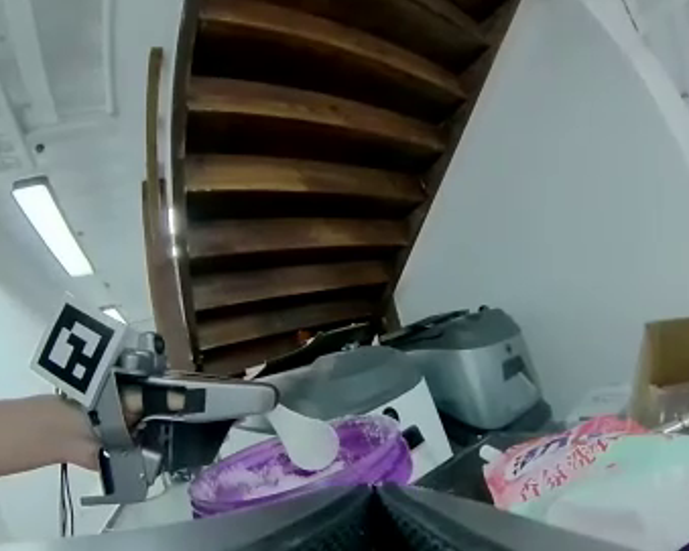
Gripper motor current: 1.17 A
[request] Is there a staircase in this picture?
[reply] Yes, there is.
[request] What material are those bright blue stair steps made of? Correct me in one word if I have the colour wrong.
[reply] Brown
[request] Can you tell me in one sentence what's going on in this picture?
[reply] A hand-held gripper with a square black-and-white marker holds a white scoop over a purple container of white powder, with wooden stairs, grey machines and a pink and pale green bag around it.
[request] Please tell me the depth of pixel (x=641, y=194) as seen from the camera. In cm, please.
[reply] 80.6 cm.
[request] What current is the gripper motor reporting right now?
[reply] The gripper motor is reporting 1.17 A.
[request] Is pixel (x=342, y=440) further back in the scene than pixel (x=431, y=519)? (yes/no)
[reply] Yes.
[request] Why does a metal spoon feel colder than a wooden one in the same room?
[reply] Metal conducts heat away from your hand faster than wood does.
[request] Depth estimate for the small white plastic scoop at (x=297, y=438), please. In cm, please.
[reply] 24.8 cm.
